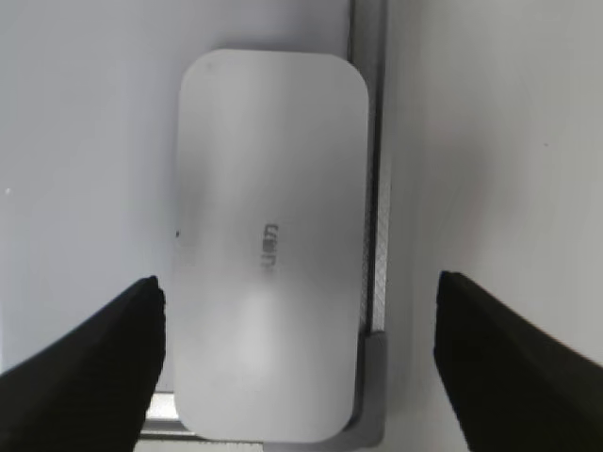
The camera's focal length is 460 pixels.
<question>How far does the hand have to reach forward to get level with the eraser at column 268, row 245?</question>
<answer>about 3.4 centimeters</answer>
